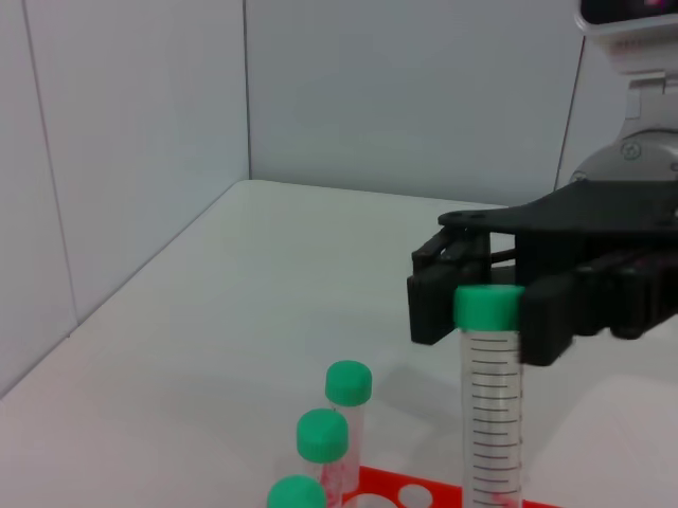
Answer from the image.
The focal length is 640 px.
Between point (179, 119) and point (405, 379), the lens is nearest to point (405, 379).
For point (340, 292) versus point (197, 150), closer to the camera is point (340, 292).
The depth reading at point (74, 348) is 48.6 cm.
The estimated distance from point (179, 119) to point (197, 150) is 5.5 cm.
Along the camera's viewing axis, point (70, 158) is 47.9 cm out.
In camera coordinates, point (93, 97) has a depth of 49.7 cm.
